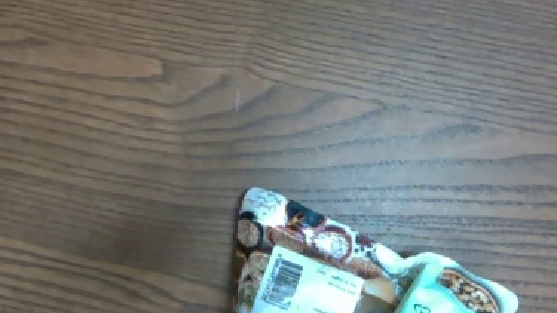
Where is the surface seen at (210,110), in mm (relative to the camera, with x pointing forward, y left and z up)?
(284, 41, 27)

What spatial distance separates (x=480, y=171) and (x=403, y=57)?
0.260 ft

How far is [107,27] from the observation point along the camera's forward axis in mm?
289

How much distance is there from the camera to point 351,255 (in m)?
0.25

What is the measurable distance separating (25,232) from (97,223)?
0.04 meters

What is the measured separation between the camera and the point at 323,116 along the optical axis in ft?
0.94

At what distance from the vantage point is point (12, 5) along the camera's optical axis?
28.8cm

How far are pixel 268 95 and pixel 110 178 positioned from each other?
0.343ft

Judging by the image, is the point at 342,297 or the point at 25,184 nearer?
the point at 342,297

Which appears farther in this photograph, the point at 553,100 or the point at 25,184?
the point at 553,100

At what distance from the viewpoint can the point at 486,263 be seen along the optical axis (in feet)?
0.91

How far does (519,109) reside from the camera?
0.29 m

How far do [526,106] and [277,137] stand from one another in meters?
0.14

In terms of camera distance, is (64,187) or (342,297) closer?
(342,297)

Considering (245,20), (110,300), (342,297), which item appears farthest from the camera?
(245,20)

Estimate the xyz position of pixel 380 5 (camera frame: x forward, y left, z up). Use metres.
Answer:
(0.297, -0.059, 0.089)

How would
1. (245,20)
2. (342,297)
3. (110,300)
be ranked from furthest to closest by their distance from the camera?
(245,20)
(110,300)
(342,297)

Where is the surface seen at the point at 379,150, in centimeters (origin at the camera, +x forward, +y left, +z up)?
(28.5, -5.7, 0.3)

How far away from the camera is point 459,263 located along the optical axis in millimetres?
277

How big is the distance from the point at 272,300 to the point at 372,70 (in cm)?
14.5

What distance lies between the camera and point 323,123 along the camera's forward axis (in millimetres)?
285

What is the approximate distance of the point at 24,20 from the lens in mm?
287

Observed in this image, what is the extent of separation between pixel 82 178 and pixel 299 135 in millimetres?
130
